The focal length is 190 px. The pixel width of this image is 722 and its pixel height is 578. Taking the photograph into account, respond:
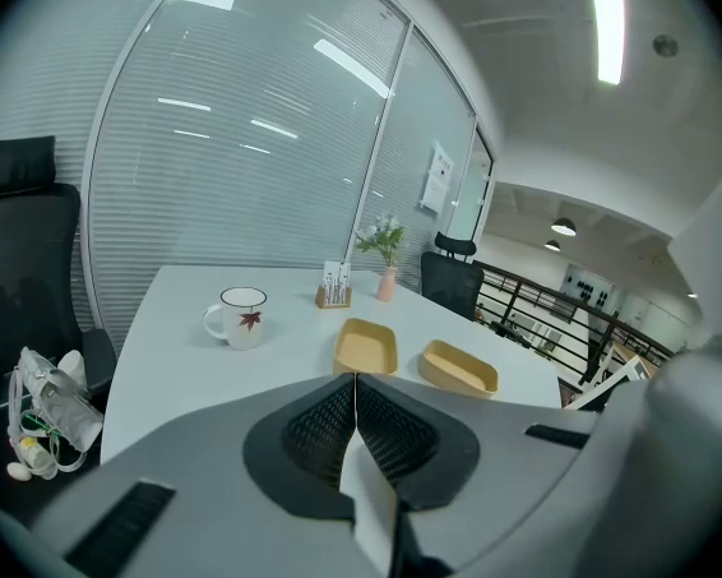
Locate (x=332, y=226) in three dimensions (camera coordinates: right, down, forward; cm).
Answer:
(-13.5, -29.3, 86.7)

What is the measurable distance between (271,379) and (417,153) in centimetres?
134.4

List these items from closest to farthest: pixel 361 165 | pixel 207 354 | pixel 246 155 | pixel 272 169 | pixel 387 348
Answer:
pixel 207 354 → pixel 387 348 → pixel 246 155 → pixel 272 169 → pixel 361 165

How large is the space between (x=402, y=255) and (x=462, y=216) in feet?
3.510

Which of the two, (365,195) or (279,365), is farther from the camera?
(365,195)

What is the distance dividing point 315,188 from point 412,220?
2.468 ft

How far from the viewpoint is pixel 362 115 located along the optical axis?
70.2cm

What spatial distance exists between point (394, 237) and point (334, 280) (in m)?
0.282

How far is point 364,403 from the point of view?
0.325 feet

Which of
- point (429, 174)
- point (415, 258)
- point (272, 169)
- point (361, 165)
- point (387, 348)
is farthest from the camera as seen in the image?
point (415, 258)

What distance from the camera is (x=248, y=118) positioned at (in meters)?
0.454

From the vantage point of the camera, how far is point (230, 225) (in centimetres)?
58.7

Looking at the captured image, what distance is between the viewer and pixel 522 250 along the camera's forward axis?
2.959 metres

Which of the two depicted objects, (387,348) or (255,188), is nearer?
(387,348)

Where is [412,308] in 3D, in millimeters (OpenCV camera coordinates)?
(196, 74, 717)

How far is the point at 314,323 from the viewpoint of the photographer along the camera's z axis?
0.453 m

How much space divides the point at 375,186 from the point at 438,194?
0.670 meters

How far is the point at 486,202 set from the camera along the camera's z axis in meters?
2.123

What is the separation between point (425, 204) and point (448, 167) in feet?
1.352

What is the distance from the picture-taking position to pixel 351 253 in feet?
3.310

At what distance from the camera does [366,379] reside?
0.331ft

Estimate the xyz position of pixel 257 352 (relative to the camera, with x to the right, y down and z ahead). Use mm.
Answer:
(-181, 114, 307)

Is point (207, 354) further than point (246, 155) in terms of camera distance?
No
